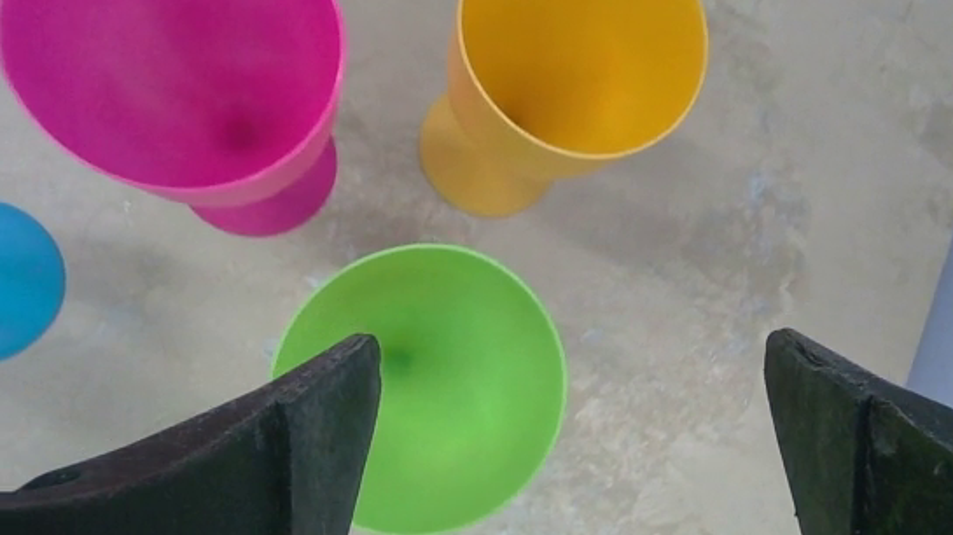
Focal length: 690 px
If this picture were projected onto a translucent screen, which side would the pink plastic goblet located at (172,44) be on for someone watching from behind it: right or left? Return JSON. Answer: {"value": "right"}
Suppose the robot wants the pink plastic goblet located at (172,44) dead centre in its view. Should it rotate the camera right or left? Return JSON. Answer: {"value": "left"}
